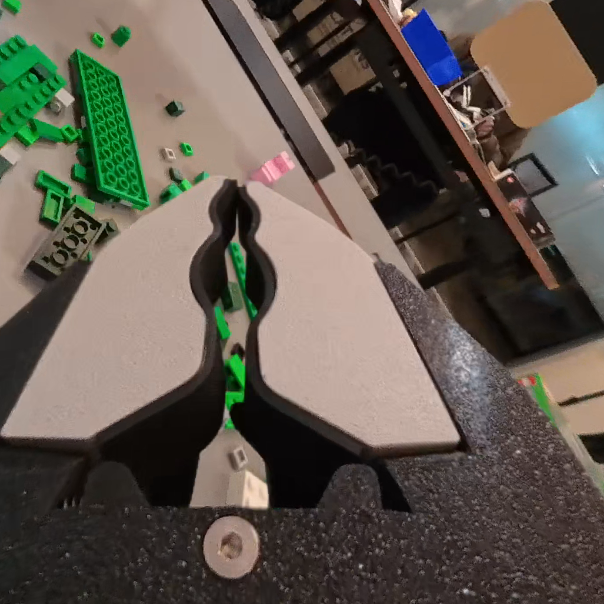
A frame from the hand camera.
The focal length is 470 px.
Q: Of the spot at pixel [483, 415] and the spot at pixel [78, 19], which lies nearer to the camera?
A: spot at pixel [483, 415]
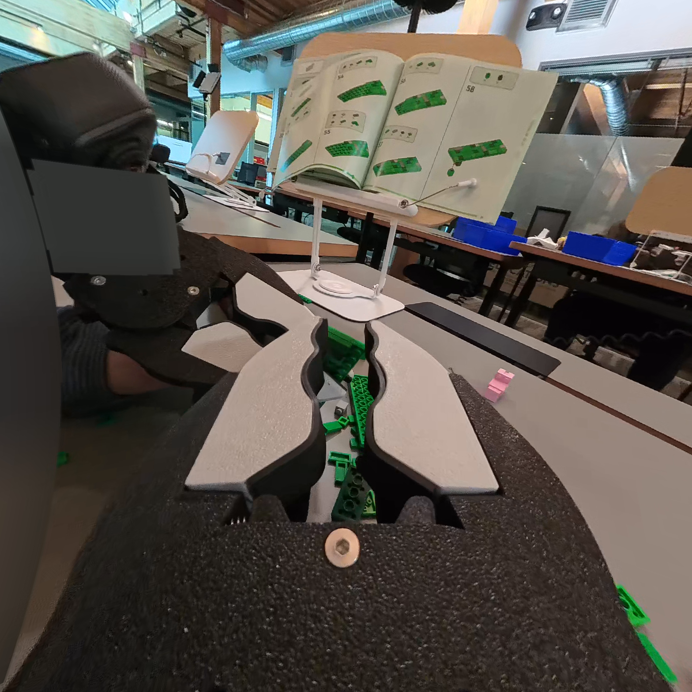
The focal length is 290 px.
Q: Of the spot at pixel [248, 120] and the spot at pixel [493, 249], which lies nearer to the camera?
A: spot at pixel [248, 120]
